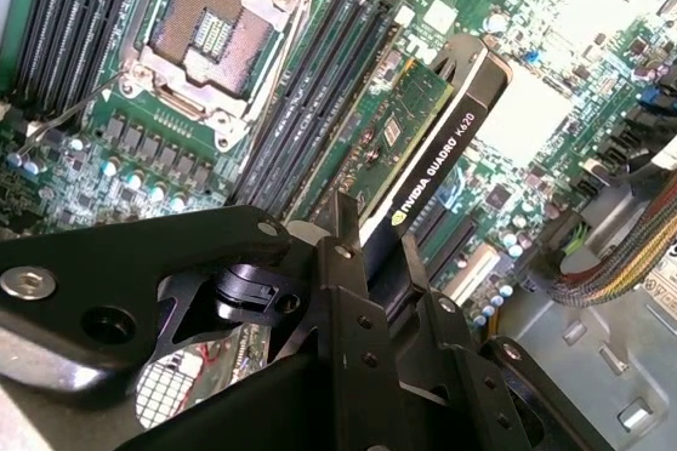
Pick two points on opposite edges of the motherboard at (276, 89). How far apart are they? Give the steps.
Real span ≈ 33.6 cm
Opposite edges: (7, 35), (625, 160)
Apparent span = √((625 − 7)² + (160 − 35)²) = 631 px
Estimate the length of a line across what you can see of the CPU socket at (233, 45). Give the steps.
Real span ≈ 6.6 cm
Opposite edges: (158, 11), (281, 68)
Apparent span = √((281 − 158)² + (68 − 11)²) = 136 px
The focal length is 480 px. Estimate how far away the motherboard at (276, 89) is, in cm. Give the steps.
Distance = focal length × real span ÷ apparent span = 480 × 33.6 ÷ 631 = 25.6 cm
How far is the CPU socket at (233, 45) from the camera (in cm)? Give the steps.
Distance = focal length × real span ÷ apparent span = 480 × 6.6 ÷ 136 = 23.3 cm
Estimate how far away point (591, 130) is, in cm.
26.9
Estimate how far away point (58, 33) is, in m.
0.240
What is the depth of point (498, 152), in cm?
27.3
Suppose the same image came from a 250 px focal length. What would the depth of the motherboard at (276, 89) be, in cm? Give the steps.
Distance = focal length × real span ÷ apparent span = 250 × 33.6 ÷ 631 = 13.3 cm
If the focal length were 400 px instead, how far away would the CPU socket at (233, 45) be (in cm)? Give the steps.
Distance = focal length × real span ÷ apparent span = 400 × 6.6 ÷ 136 = 19.4 cm
